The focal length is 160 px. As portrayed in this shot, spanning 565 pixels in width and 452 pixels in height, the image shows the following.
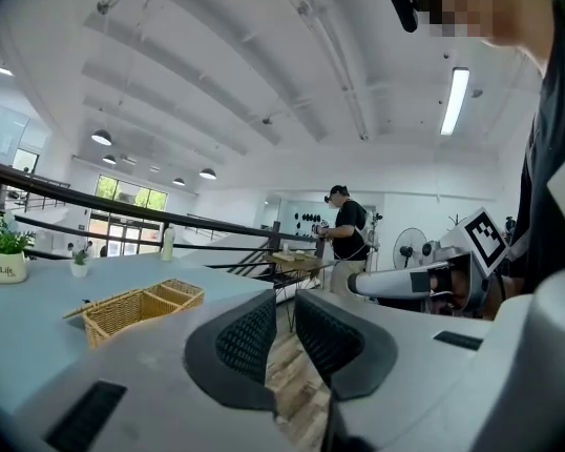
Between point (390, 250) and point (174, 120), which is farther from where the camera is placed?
point (174, 120)

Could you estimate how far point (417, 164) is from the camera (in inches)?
95.21

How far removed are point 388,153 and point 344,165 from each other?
0.990m

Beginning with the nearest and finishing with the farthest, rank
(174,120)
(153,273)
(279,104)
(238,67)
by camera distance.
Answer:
(153,273) → (238,67) → (279,104) → (174,120)

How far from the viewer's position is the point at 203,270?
0.837m

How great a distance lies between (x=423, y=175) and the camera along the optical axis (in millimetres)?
2334

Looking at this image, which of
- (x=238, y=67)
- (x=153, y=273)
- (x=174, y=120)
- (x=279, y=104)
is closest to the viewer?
(x=153, y=273)

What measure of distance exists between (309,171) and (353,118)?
1.647 metres

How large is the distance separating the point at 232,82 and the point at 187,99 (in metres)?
1.372

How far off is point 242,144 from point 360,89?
396.4 centimetres

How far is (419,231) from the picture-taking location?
210.5cm

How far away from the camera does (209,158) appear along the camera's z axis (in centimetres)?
516.7

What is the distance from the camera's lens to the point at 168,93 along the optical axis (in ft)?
8.382

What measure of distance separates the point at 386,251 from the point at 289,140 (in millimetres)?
3792

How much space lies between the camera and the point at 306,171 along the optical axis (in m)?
3.875

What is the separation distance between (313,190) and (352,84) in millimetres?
2354

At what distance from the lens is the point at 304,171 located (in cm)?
390.8

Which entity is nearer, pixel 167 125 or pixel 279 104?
pixel 279 104

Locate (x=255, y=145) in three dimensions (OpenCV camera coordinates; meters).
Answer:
(-0.879, -2.588, 4.696)

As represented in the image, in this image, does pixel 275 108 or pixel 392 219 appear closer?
pixel 392 219

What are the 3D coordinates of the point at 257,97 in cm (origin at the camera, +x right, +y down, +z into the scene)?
(-55.0, -275.3, 276.1)

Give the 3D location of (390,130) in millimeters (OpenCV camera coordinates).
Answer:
(2307, -1993, 2625)

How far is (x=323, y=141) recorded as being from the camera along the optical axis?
12.102 feet
